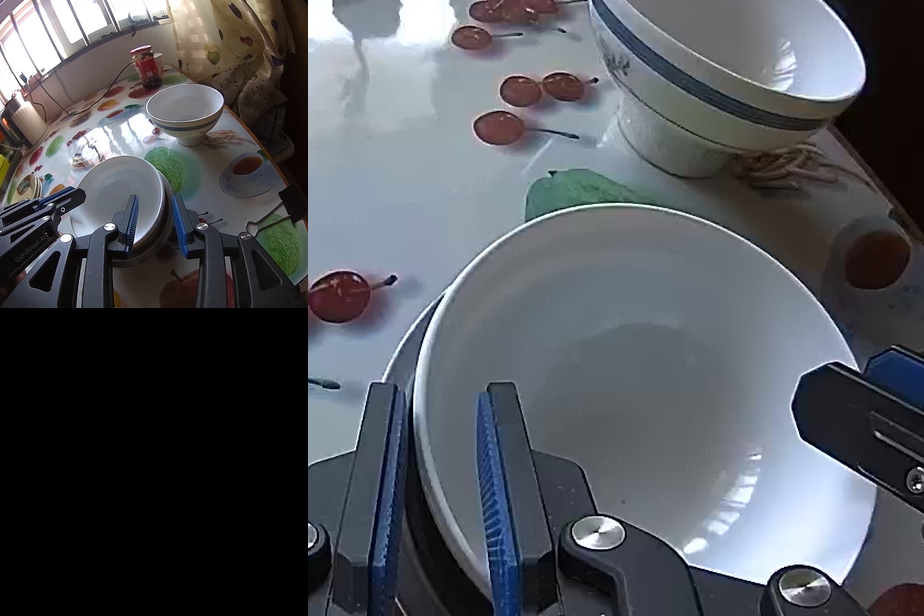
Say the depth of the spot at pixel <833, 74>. 24.8 cm
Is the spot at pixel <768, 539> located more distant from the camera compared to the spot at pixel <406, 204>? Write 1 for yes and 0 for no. 0
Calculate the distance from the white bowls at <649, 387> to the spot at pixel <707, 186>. 13.0 cm
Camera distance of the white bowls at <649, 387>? 17.2 cm
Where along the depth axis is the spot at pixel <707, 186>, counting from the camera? 27.8 cm
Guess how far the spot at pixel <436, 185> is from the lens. 23.1 cm
